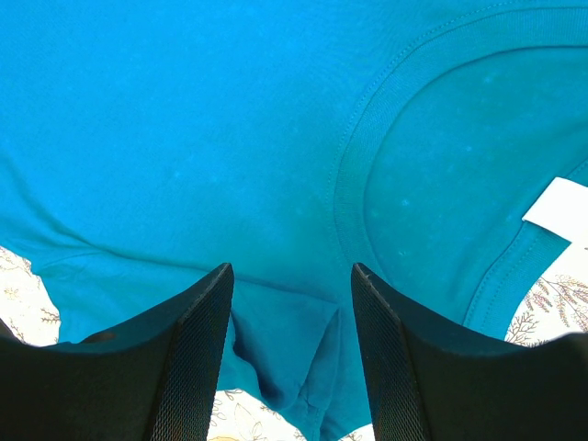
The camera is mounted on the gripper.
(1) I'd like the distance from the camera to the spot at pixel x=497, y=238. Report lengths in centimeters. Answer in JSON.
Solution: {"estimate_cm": 18.0}
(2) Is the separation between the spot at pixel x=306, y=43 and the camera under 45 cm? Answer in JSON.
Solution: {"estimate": true}
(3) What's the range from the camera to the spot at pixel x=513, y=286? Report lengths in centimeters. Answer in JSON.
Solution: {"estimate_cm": 18.0}
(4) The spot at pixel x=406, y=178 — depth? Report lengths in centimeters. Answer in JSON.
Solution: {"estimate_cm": 18.6}
